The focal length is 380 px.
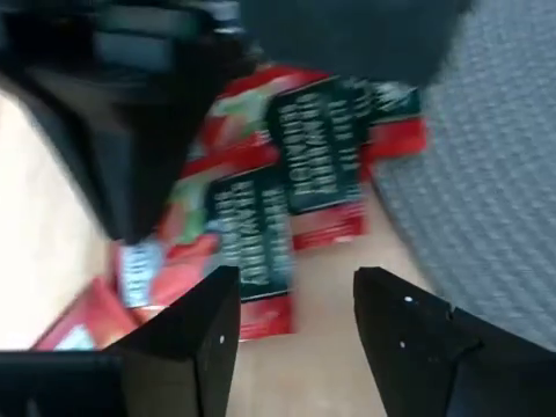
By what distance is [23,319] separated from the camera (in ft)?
0.492

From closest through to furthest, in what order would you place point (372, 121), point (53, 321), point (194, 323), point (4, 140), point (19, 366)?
point (19, 366)
point (194, 323)
point (372, 121)
point (53, 321)
point (4, 140)

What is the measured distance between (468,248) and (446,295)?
0.016 metres

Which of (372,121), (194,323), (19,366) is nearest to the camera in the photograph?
(19,366)

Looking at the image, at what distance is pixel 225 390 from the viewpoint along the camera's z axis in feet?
0.277

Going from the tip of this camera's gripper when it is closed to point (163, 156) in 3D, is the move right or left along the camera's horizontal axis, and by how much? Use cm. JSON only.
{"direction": "left", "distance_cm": 3.9}

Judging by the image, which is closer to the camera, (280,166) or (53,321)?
(280,166)

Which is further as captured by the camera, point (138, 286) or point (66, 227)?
point (66, 227)

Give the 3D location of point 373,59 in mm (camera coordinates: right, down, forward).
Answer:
(17, -26, 67)

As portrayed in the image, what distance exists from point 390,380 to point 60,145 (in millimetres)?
100

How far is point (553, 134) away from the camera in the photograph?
0.407 ft

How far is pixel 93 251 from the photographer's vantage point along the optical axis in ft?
0.497

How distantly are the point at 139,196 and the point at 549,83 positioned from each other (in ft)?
0.450

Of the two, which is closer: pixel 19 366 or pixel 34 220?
pixel 19 366

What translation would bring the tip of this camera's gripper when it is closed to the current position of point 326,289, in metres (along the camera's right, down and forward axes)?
(0.010, 0.008, 0.017)

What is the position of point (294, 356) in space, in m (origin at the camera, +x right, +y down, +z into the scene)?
(0.005, 0.048, 0.123)

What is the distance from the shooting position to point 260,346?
0.126 m

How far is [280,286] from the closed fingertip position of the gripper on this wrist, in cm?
1.6

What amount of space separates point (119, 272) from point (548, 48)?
0.570 ft

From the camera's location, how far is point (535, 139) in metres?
0.125

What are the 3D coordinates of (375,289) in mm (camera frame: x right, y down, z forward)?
(23, 19, 91)

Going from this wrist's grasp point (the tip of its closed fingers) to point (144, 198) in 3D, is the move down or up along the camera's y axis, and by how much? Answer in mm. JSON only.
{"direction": "up", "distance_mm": 22}

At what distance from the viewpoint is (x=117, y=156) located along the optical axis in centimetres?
9.9

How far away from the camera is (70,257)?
6.04 inches

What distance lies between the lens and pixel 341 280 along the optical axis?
12.7 centimetres

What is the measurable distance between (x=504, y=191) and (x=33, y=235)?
0.606ft

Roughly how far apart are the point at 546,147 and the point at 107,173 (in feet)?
0.442
